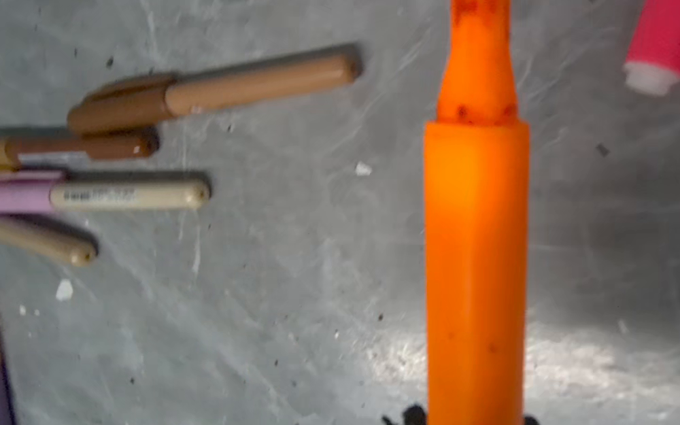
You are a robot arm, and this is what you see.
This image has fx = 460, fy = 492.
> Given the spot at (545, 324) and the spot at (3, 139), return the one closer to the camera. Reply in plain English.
The spot at (545, 324) is closest.
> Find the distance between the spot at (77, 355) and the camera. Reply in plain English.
Maybe 27.2 cm.
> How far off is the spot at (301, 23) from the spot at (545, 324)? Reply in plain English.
Just about 13.1 cm.
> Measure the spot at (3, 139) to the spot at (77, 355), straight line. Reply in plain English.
approx 10.1 cm
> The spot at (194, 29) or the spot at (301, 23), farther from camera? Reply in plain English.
The farther one is the spot at (194, 29).
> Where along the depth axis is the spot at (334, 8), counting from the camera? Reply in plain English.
Estimated at 16.5 cm.
